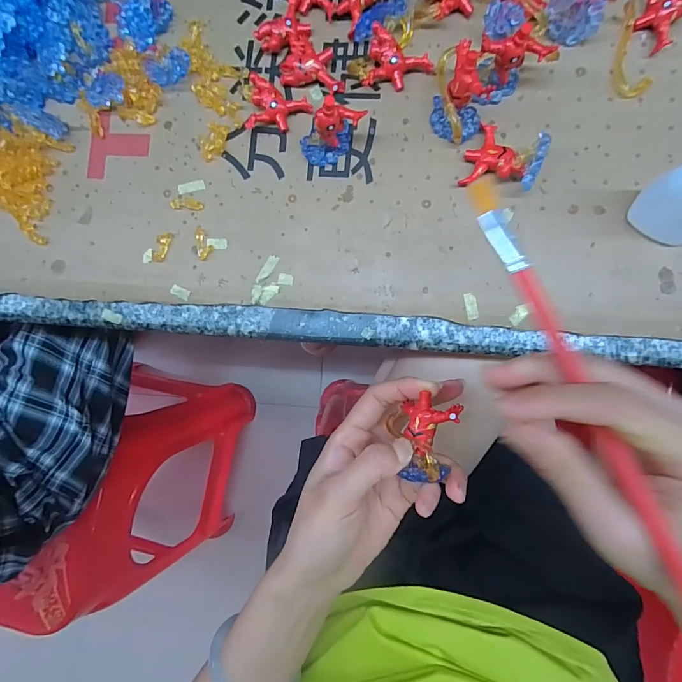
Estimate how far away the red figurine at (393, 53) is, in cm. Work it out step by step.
Edge pixels: (368, 53), (434, 66)
Actual span ≈ 4.8 cm
Apparent span = √((434 - 368)² + (66 - 53)²) = 67 px
Focal length ≈ 390 px
Distance = focal length · actual span / apparent span = 390 · 4.8 / 67 = 27.9 cm
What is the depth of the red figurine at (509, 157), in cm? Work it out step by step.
Edge pixels: (463, 156), (546, 155)
Actual span ≈ 5.6 cm
Apparent span = √((546 - 463)² + (156 - 155)²) = 83 px
Distance = focal length · actual span / apparent span = 390 · 5.6 / 83 = 26.3 cm
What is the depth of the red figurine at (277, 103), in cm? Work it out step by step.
Edge pixels: (249, 74), (312, 112)
Actual span ≈ 5.5 cm
Apparent span = √((312 - 249)² + (112 - 74)²) = 74 px
Distance = focal length · actual span / apparent span = 390 · 5.5 / 74 = 29.0 cm
